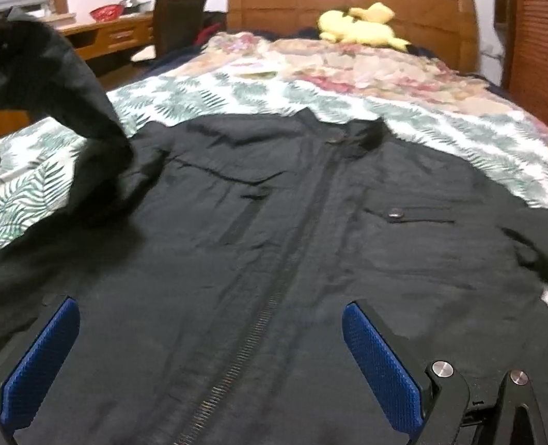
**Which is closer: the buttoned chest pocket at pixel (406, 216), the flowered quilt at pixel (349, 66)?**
The buttoned chest pocket, by the look of it.

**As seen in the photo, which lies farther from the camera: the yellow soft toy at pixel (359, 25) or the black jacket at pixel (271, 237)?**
The farther one is the yellow soft toy.

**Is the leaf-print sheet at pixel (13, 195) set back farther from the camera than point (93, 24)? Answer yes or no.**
No.

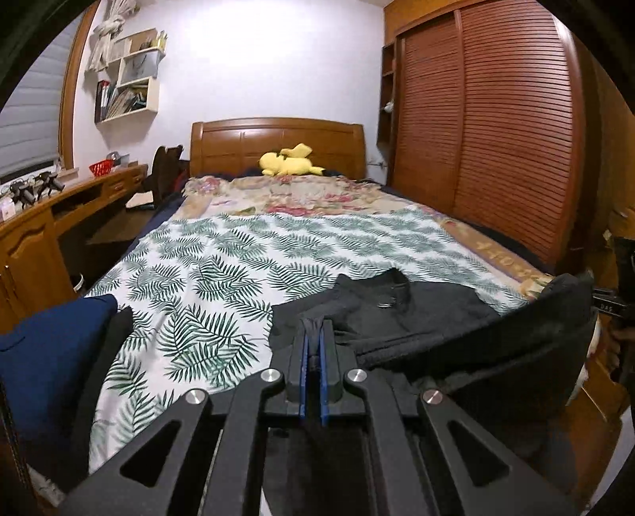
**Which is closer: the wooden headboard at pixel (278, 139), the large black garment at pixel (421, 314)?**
The large black garment, by the look of it.

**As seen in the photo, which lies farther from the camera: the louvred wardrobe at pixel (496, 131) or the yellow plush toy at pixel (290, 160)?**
The farther one is the yellow plush toy.

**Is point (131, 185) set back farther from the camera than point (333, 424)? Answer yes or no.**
Yes.

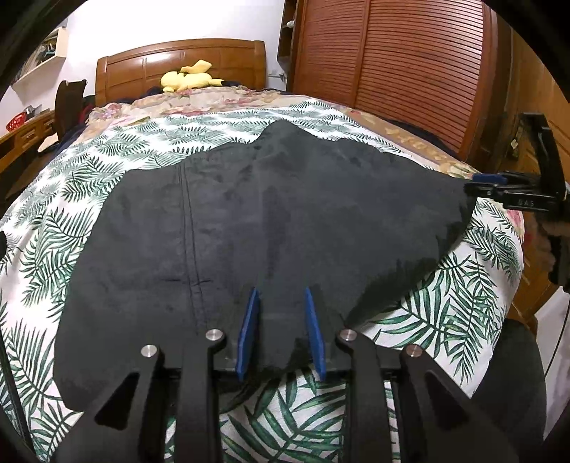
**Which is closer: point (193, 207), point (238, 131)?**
Point (193, 207), by the look of it.

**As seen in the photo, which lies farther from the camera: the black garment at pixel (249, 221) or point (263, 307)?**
The farther one is the black garment at pixel (249, 221).

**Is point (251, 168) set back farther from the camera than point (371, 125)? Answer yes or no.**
No.

